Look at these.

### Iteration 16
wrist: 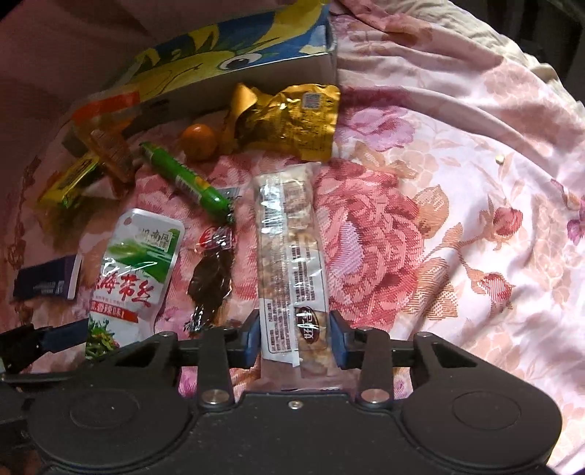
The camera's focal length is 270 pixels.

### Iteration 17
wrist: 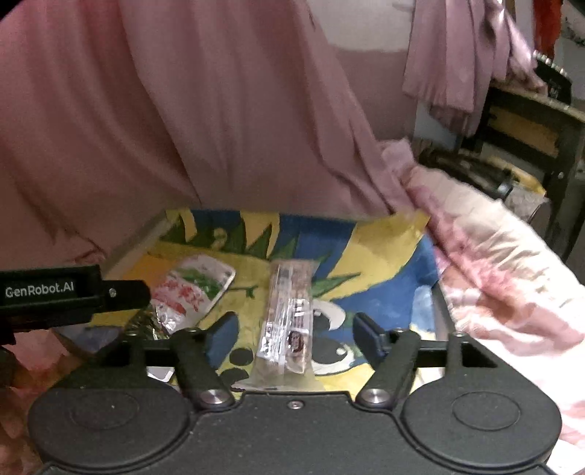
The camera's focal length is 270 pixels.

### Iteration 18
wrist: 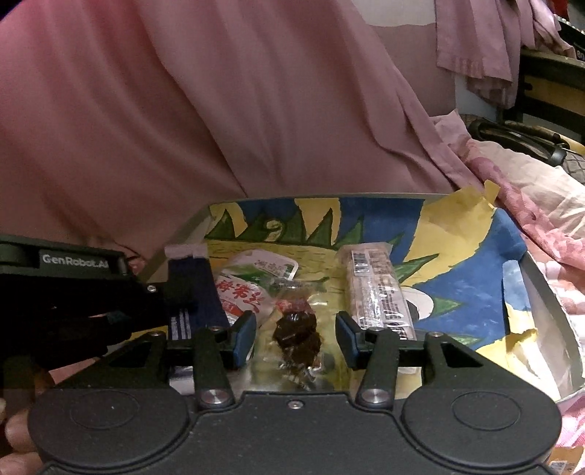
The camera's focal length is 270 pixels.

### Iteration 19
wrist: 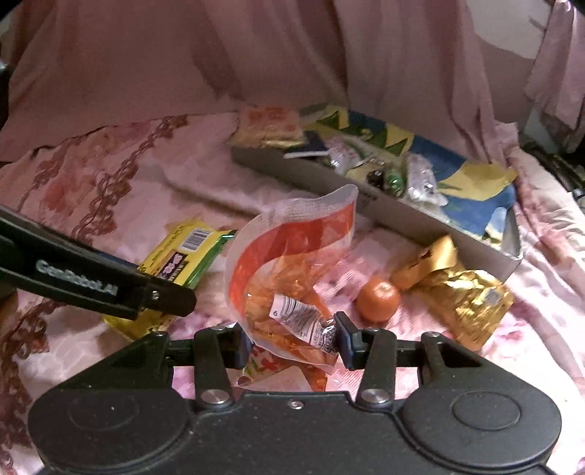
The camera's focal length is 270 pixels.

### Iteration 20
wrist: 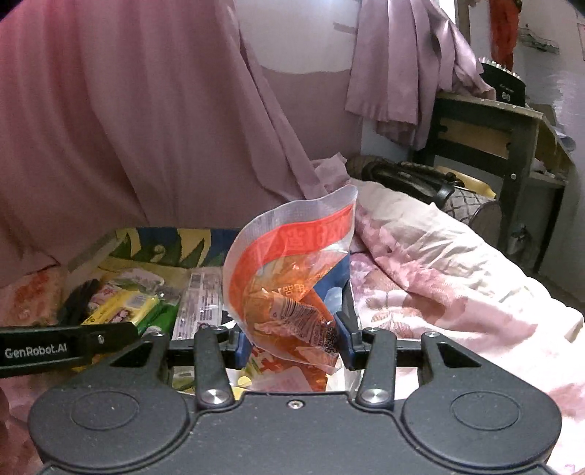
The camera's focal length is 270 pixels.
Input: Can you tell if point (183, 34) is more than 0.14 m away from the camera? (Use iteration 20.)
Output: Yes
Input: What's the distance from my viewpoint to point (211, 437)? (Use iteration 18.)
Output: Approx. 0.043 m
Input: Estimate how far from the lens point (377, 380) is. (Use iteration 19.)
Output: Approx. 0.062 m
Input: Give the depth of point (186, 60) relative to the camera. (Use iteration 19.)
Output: Approx. 0.429 m
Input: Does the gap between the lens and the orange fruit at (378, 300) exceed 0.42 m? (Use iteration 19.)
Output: No
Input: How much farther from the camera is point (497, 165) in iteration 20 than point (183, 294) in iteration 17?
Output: 0.258 m
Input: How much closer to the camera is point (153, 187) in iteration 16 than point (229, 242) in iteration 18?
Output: 0.114 m
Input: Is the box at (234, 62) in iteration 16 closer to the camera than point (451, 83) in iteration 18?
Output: Yes
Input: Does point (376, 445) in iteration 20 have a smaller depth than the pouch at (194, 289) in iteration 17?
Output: Yes
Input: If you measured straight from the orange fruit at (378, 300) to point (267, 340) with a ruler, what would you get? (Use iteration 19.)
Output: Approx. 0.120 m
